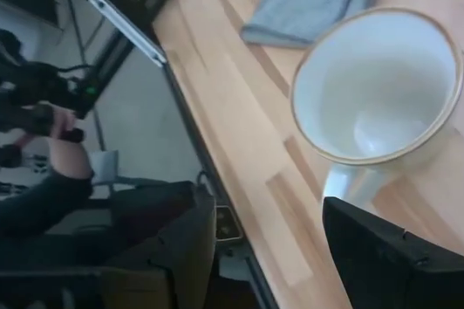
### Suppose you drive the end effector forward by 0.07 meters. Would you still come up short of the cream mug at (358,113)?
Yes

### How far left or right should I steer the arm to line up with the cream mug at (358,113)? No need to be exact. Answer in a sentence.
In the left-right direction, the cream mug at (358,113) is displaced from the claw by 0.10 meters to the right.

